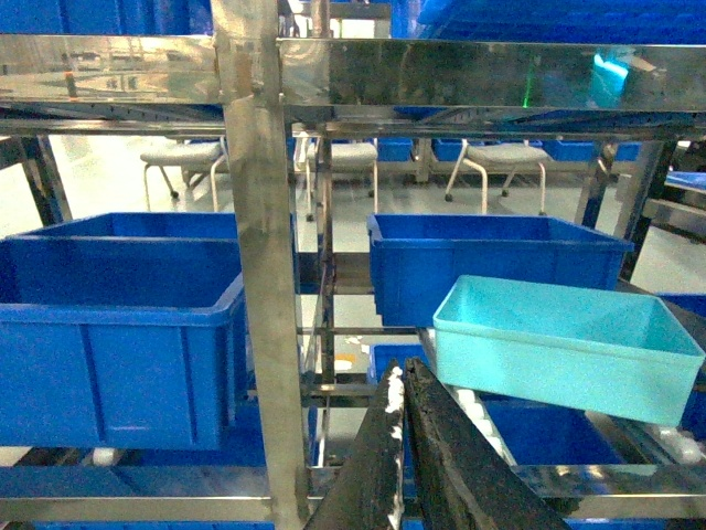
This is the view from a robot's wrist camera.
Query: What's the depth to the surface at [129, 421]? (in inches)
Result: 18.9
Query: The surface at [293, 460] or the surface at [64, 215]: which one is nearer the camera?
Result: surface at [293, 460]
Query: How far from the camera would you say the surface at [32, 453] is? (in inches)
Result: 20.0
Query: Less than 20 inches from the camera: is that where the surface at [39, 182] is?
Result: No
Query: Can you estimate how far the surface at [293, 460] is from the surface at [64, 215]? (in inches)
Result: 39.1
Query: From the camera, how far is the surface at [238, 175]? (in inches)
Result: 11.8
